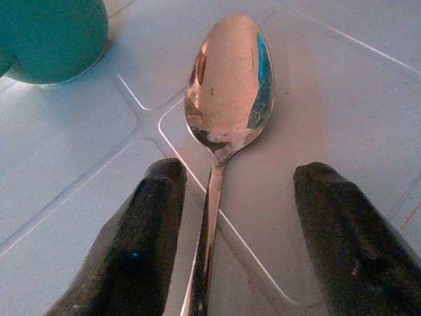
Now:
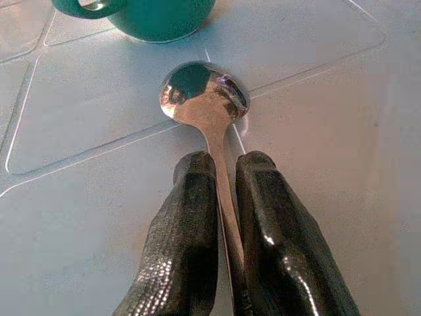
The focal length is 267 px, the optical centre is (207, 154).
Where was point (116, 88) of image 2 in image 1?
[43, 142]
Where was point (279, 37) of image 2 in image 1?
[182, 39]
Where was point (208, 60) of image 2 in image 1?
[124, 84]
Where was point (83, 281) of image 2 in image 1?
out of view
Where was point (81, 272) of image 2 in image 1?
out of view
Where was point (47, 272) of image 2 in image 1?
out of view
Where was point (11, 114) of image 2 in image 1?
out of view
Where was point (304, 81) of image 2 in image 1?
hidden
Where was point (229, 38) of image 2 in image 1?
[136, 54]
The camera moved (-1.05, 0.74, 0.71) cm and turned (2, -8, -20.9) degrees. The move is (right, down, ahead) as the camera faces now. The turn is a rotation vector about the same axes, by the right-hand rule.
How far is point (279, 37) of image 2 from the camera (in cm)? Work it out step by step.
Match in image 1: (182, 39)
Lens distortion: small
With the camera's turn undone = (182, 39) rotated by (-2, 8, 20.9) degrees = (259, 54)
Shift in x = 259 − 279 = -20 px
Pixels from centre = 259 − 207 = 52 px
Depth = (focal length × move right − pixels from centre × move ahead) / shift = (267 × (-1.05) − 52 × 0.71) / (-20) = (-280.35 − 36.92) / (-20) = -317.27 / (-20) = 15.9 cm
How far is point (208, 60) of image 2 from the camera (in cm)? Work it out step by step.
Match in image 1: (124, 84)
Lens distortion: small
With the camera's turn undone = (124, 84) rotated by (-2, 8, 20.9) degrees = (191, 78)
Shift in y = 78 − 60 = 18 px
Pixels from centre = 78 − 154 = -76 px
Depth = (focal length × move down − pixels from centre × move ahead) / shift = (267 × 0.74 − (-76) × 0.71) / 18 = (197.58 − (-53.96)) / 18 = 251.54 / 18 = 14.0 cm
